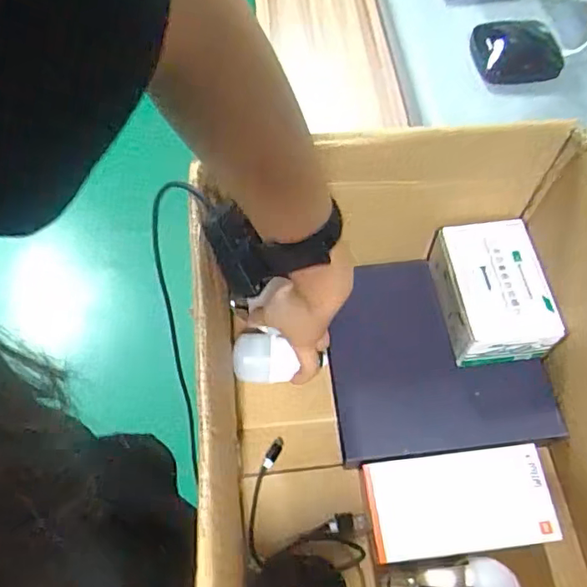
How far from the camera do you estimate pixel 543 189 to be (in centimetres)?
48.7

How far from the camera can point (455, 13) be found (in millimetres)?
1120

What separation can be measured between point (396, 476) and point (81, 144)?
371 millimetres

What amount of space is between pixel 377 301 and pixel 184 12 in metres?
0.36

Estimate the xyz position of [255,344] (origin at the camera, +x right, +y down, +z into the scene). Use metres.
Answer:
(-0.039, 0.052, 0.557)

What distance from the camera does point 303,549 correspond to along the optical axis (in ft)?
1.61

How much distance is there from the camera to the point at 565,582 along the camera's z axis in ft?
1.60

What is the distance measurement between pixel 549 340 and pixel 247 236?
0.965 ft

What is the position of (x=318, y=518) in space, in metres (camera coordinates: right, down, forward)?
(0.024, 0.212, 0.514)

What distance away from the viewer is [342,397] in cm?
52.1

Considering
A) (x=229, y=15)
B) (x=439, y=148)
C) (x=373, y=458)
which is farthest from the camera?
(x=373, y=458)

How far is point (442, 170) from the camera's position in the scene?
18.68 inches

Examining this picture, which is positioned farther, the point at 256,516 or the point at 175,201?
the point at 256,516

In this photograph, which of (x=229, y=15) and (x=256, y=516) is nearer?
(x=229, y=15)

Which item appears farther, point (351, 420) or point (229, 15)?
point (351, 420)

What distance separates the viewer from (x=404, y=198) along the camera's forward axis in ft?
1.67

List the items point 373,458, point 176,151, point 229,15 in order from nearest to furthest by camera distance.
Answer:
point 229,15
point 176,151
point 373,458

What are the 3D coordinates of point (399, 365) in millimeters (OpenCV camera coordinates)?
(105, 71, 539)

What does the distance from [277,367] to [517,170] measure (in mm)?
294

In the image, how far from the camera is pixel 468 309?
1.625 feet

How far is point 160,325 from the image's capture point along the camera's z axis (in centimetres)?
54.0

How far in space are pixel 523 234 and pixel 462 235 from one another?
0.207 feet

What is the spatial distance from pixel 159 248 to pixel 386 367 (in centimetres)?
24.7
